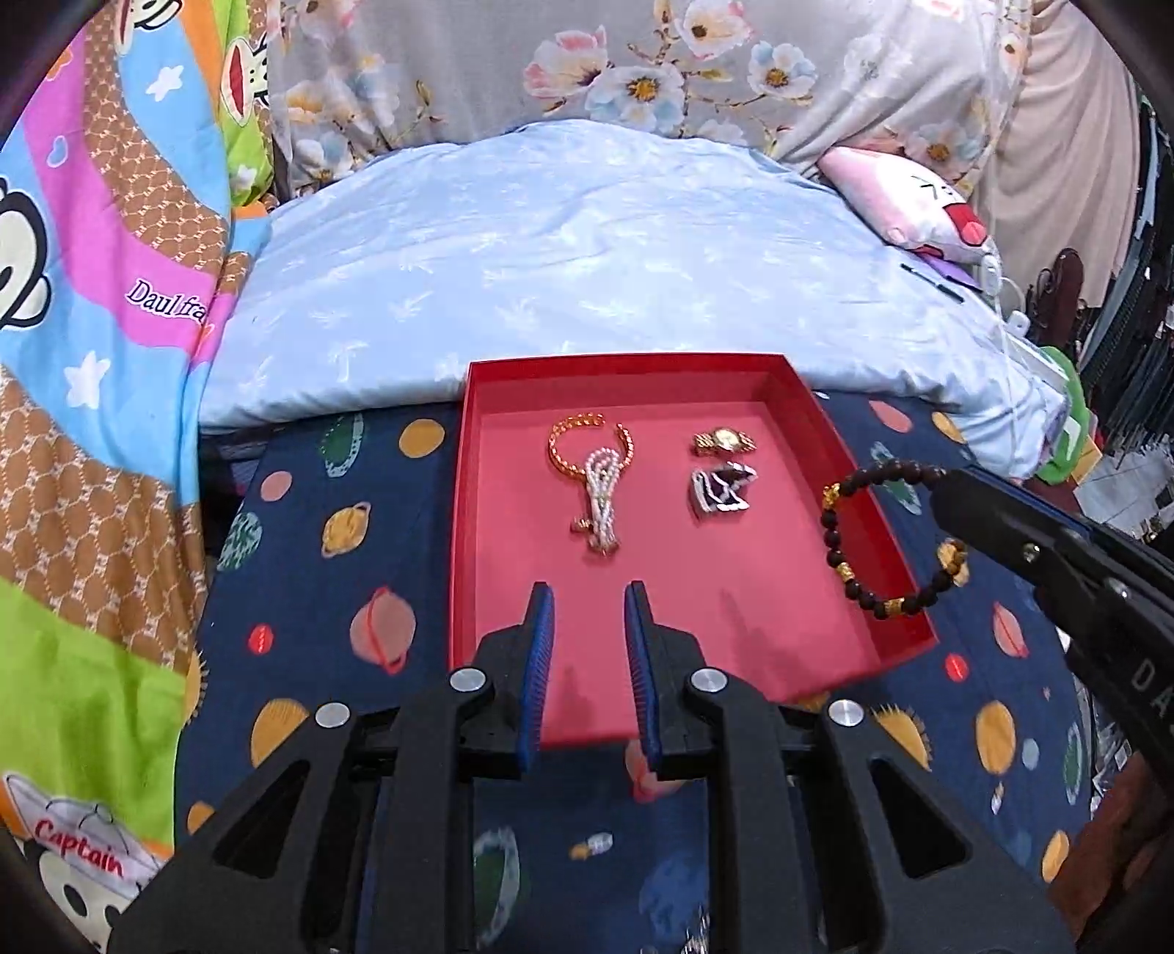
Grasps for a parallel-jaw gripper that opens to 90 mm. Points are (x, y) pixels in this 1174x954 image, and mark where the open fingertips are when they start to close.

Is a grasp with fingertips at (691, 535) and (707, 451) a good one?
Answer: No

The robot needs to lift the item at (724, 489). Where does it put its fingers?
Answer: [[663, 496], [775, 486]]

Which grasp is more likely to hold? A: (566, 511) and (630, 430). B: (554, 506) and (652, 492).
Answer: B

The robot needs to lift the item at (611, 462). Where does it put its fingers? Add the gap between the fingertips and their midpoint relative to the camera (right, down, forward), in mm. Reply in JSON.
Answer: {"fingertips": [[550, 484], [652, 461]], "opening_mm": 71, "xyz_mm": [10, -3, 298]}

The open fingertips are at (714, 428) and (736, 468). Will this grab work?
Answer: Yes

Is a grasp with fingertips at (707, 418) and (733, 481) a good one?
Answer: No

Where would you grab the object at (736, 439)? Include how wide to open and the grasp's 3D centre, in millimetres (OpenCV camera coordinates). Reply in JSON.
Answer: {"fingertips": [[704, 430], [743, 464]], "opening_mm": 39, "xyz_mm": [99, -22, 319]}

